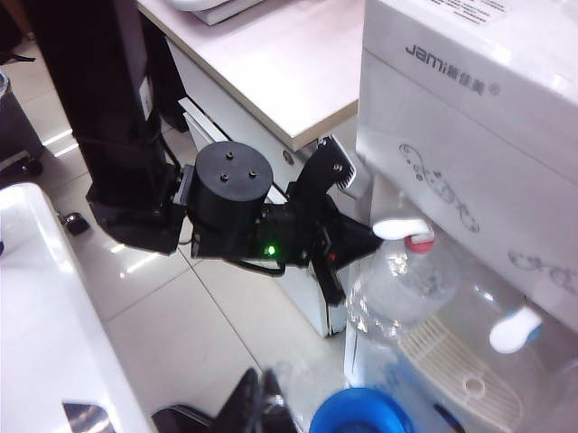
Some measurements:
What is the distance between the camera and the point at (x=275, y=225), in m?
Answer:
0.37 m
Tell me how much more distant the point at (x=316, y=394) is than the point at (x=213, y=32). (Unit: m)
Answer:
0.43 m
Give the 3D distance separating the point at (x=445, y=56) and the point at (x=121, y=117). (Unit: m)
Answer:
0.20 m
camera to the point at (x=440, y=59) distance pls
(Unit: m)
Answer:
0.25 m
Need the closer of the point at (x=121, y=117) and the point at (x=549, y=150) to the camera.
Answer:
the point at (x=549, y=150)
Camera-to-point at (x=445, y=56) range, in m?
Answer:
0.24 m
